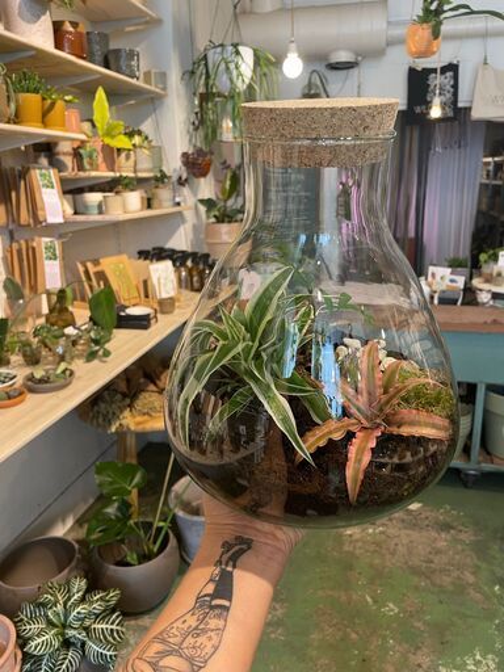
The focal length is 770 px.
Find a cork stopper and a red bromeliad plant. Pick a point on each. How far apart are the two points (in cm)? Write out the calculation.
Cork stopper: pixel (326, 127), depth ≈ 52.3 cm
Red bromeliad plant: pixel (376, 415), depth ≈ 55.5 cm
Difference across the image ≈ 20.3 cm
Depth difference = 55.5 − 52.3 = 3.2 cm
Straight-line distance = √(difference across the image² + depth difference²) = √(20.3² + 3.2²) = 20.6 cm
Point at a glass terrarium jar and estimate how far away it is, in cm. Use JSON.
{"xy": [315, 335], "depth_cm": 56.3}
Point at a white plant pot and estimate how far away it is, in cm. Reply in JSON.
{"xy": [188, 515], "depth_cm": 150.9}
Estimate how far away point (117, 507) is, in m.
1.42
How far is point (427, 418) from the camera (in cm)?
56.5
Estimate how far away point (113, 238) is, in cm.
186.8
